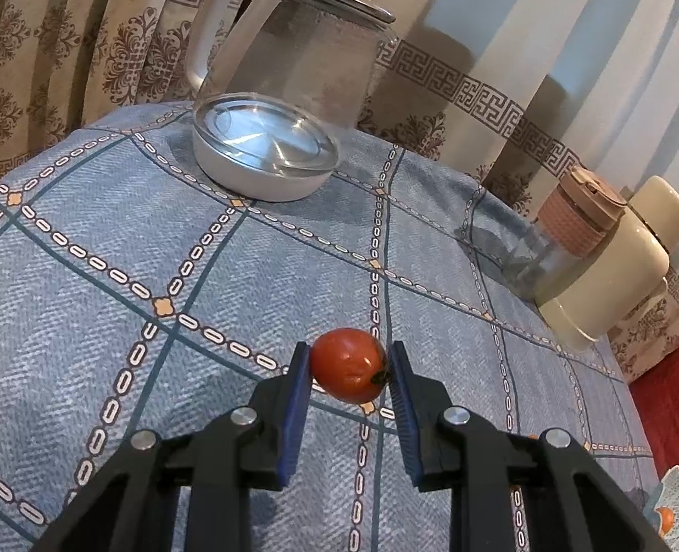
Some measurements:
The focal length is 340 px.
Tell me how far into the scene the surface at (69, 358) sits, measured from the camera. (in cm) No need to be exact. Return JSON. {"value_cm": 12}
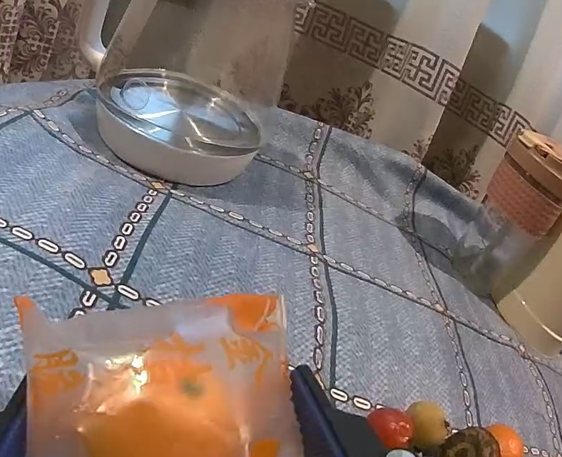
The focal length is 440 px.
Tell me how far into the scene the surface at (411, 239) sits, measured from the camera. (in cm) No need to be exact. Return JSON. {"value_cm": 46}
